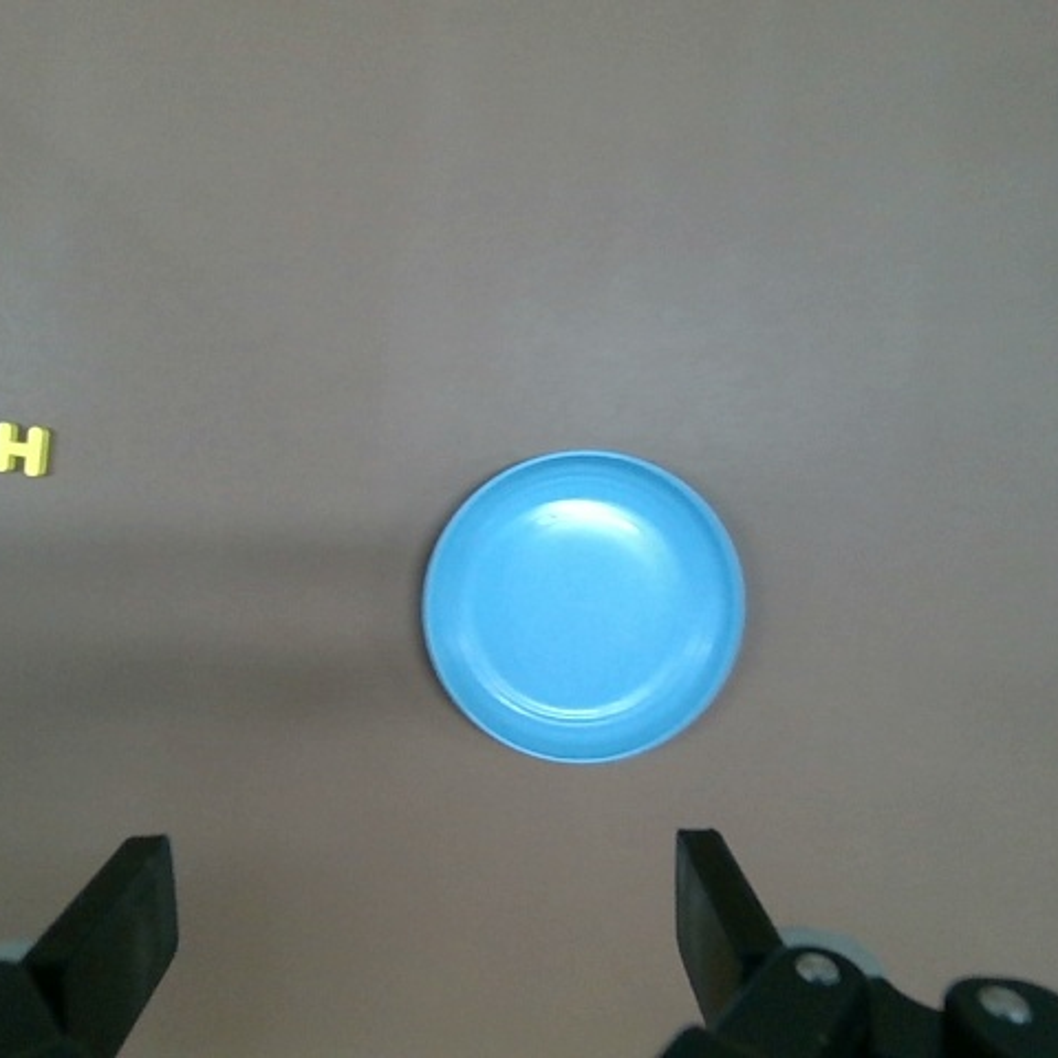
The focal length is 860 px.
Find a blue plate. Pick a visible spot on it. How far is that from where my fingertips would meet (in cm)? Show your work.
Where the fingertips would meet: pixel (426, 842), depth: about 16.4 cm
Blue plate: pixel (583, 583), depth: about 54.9 cm
Forward = object depth - fingertip depth = 54.9 - 16.4 = 38.5 cm
Right of the fingertips: about 7.5 cm
Down from the fingertips: about -2.7 cm
Distance = sqrt(forward^2 + right^2 + down^2) = sqrt(38.5^2 + 7.5^2 + (-2.7)^2) = 39.3 cm
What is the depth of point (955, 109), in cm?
52.7
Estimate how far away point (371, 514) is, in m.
0.55
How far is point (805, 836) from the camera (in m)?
0.57
